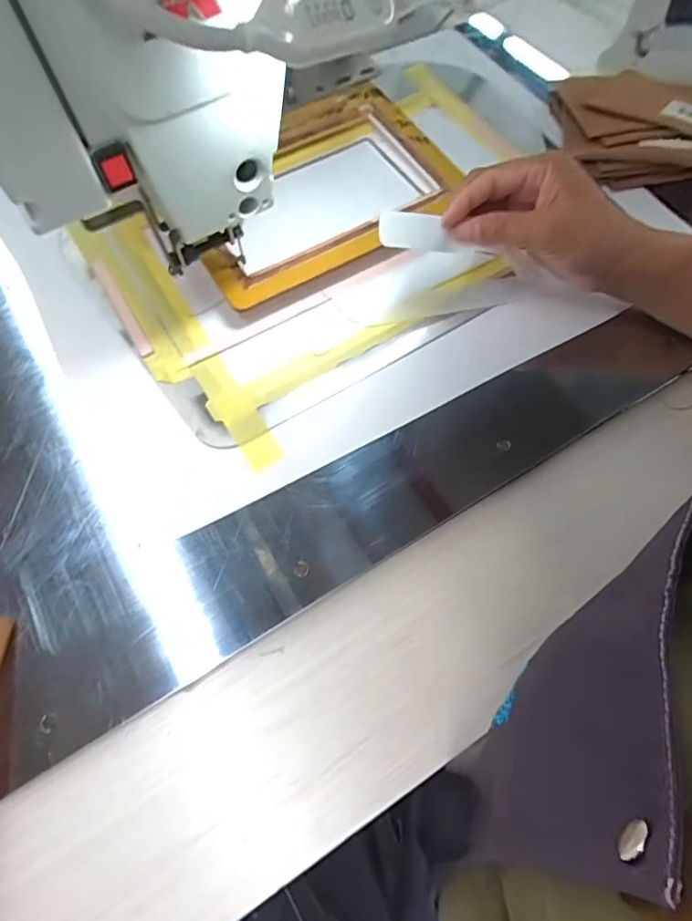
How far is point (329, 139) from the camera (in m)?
0.41
